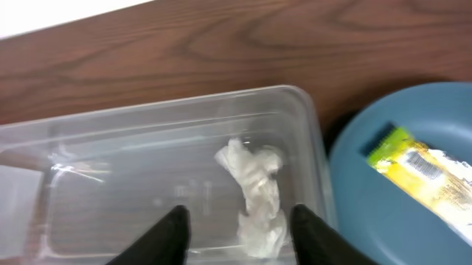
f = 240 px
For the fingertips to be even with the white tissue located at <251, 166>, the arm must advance 12.3 centimetres.
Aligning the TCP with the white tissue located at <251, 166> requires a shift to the right.
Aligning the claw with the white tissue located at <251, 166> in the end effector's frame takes 1.4 centimetres right and 6.0 centimetres down.
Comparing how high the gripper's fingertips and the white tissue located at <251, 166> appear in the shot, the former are lower.
